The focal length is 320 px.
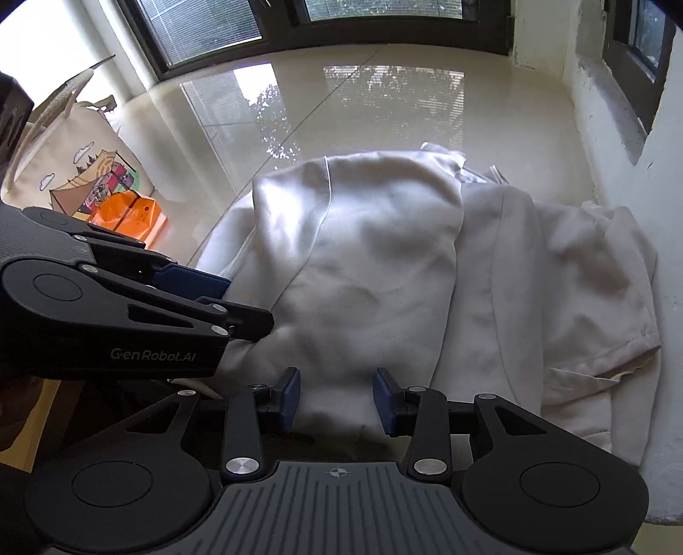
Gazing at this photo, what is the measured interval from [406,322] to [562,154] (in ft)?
1.457

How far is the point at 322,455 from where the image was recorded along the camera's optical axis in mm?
145

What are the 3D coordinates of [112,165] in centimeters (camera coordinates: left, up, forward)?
(35.5, 20.4, 36.1)

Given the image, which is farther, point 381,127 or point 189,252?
point 381,127

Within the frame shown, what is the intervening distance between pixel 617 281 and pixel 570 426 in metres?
0.109

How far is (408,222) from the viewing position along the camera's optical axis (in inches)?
8.29

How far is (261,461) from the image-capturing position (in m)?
0.059

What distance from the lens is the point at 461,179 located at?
247 mm

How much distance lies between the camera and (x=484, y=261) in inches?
7.82

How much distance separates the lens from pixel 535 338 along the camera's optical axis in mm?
162

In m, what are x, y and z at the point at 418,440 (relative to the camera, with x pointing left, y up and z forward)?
(-0.018, -0.033, 0.067)

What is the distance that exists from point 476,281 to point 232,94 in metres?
0.796

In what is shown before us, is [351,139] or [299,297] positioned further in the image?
[351,139]

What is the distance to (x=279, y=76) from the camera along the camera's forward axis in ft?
2.230

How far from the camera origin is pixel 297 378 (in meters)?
0.126

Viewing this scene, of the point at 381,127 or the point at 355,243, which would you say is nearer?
the point at 355,243

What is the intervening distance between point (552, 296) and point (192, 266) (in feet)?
1.235

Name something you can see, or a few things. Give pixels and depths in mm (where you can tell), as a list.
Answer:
- printed tote bag [81,162]
- white garment [366,273]: 196 mm
- orange packet [128,213]: 354 mm
